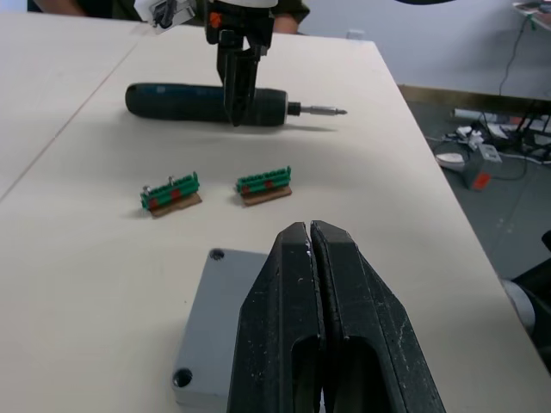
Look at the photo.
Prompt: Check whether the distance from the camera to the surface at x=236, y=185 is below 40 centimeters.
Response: Yep

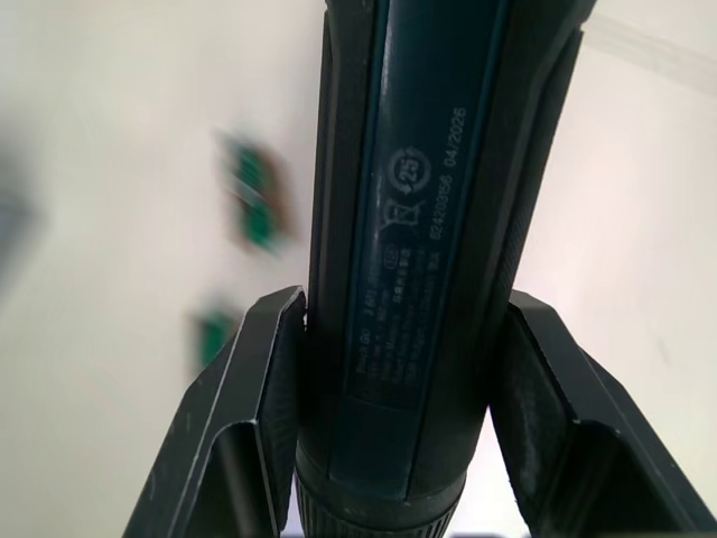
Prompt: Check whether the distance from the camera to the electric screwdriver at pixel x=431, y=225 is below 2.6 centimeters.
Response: Nope

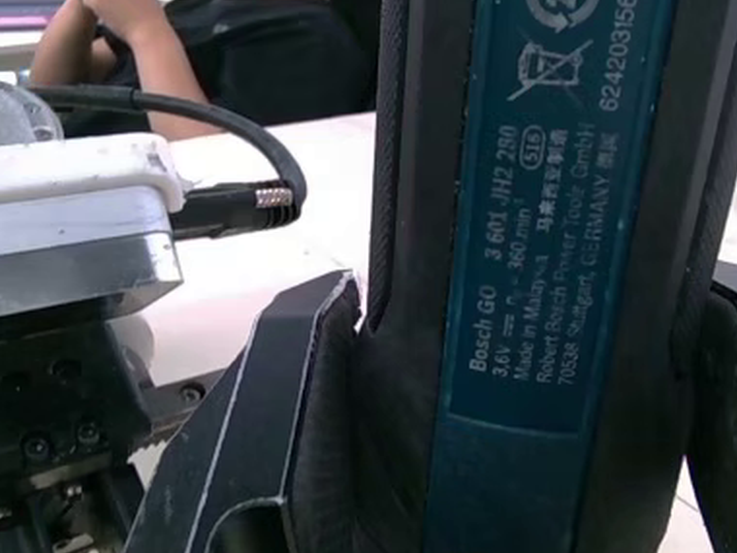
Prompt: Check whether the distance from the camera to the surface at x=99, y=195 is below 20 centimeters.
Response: Yep

